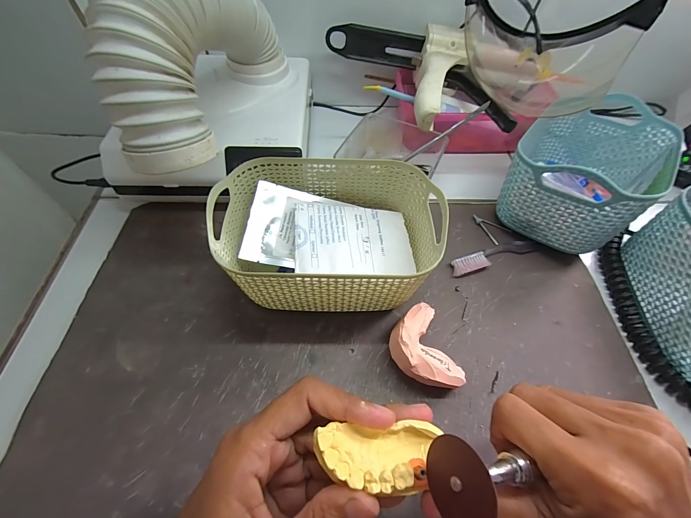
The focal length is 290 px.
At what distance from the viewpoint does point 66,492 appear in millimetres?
197

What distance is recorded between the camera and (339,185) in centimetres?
27.9

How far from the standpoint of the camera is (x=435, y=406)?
9.12 inches

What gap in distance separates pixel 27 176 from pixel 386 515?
0.641 metres

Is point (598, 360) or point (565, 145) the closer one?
point (598, 360)

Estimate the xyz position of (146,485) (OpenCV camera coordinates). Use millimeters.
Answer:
(-136, 155, 201)

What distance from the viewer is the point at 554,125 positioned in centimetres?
35.2

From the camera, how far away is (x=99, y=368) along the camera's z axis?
23.5 cm

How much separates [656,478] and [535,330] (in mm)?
164

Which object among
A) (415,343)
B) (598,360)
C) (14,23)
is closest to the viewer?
(415,343)

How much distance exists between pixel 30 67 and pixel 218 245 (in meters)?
0.617

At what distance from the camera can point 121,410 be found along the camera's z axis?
0.221 meters

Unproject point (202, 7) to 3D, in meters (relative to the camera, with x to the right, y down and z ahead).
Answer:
(-0.099, -0.174, 0.204)

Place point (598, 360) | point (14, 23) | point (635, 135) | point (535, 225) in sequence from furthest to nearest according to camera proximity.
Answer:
point (14, 23) > point (635, 135) > point (535, 225) > point (598, 360)

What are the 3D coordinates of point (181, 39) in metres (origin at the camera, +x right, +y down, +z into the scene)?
(-0.106, -0.142, 0.190)

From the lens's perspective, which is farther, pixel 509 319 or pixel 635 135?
pixel 635 135

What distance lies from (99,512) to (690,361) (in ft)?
1.452

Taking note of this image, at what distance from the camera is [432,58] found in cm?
32.8

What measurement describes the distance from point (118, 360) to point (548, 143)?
0.512 meters

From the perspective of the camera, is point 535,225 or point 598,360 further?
point 535,225

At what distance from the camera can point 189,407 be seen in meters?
0.224

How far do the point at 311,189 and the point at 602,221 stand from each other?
0.256 metres

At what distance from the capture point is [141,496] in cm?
19.8
